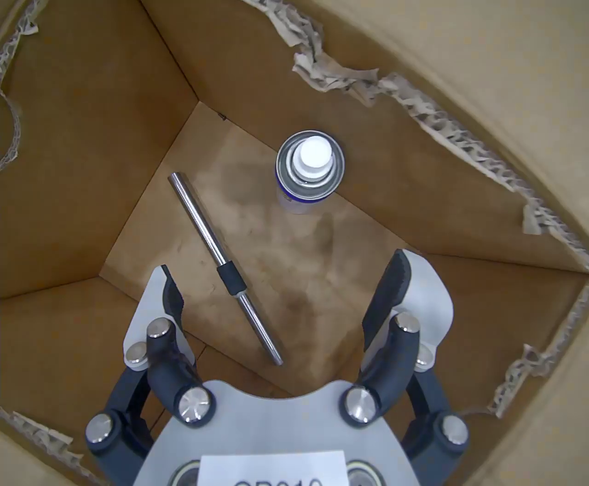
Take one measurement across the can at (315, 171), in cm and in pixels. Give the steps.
Real span ≈ 4.4 cm
Edges: (275, 171), (343, 171)
Span in pixels = 343 − 275 = 68 px
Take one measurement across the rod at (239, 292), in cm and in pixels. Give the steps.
Real span ≈ 22.4 cm
Edges: (173, 172), (279, 365)
Span in pixels = √((279 − 173)² + (365 − 172)²) = 220 px
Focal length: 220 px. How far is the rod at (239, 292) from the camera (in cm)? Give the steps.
Depth = focal length × real span / span in pixels = 220 × 22.4 / 220 = 22.4 cm
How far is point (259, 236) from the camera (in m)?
0.236
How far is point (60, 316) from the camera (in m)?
0.171
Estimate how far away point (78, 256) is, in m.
0.199
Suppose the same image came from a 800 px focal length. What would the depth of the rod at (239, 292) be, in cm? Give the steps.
Depth = focal length × real span / span in pixels = 800 × 22.4 / 220 = 81.5 cm
